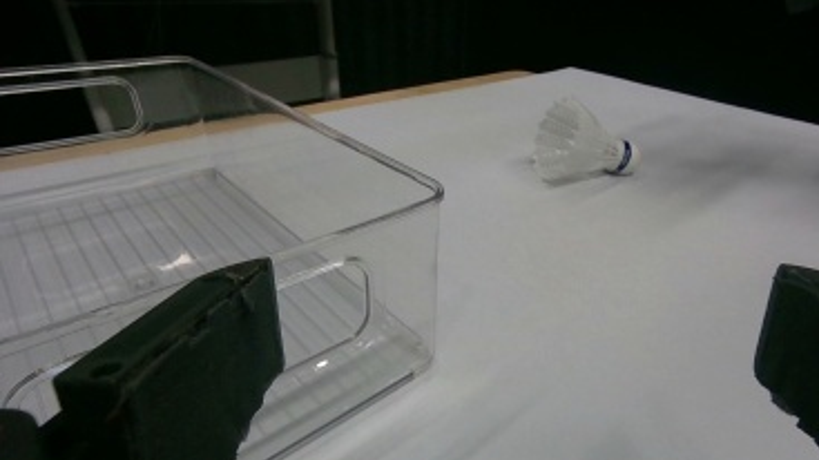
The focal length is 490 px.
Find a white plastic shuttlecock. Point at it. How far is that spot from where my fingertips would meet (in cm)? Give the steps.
Where the fingertips would meet: at (514, 293), depth ≈ 11.4 cm
White plastic shuttlecock: at (576, 148), depth ≈ 35.3 cm
Forward = object depth − fingertip depth = 35.3 − 11.4 = 23.9 cm
Right of the fingertips ≈ 6.6 cm
Down from the fingertips ≈ -9.0 cm
Total distance = √(forward² + right² + down²) = √(23.9² + 6.6² + (-9.0)²) = 26.4 cm
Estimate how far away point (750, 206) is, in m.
0.35
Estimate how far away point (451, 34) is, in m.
1.67
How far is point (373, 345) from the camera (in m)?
0.17
